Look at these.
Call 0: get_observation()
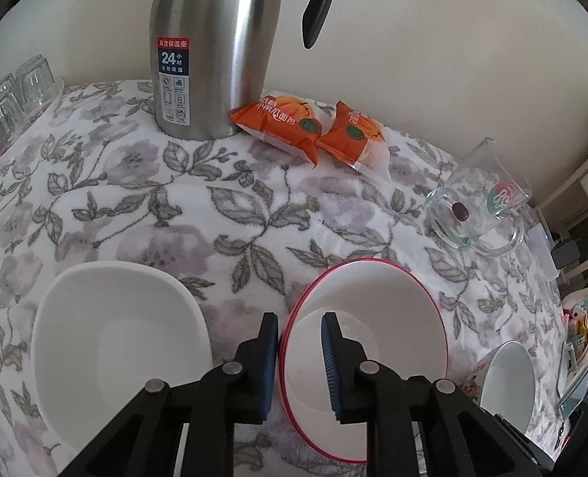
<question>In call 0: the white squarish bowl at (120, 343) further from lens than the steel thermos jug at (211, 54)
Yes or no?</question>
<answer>no</answer>
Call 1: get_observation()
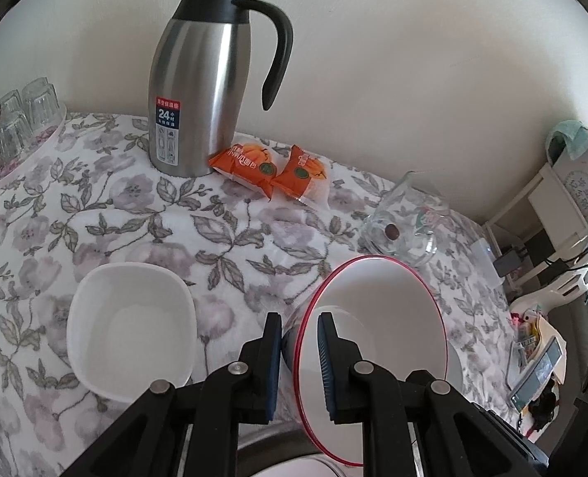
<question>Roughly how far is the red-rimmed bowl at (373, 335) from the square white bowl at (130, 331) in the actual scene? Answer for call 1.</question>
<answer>8.5 inches</answer>
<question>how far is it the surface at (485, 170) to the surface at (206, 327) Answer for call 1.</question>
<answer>25.4 inches</answer>
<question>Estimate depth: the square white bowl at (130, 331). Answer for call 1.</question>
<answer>7.7 inches</answer>
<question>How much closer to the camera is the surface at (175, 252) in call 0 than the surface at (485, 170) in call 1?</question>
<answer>11.3 inches</answer>
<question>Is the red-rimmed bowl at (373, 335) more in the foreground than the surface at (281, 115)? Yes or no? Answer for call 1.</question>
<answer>yes</answer>
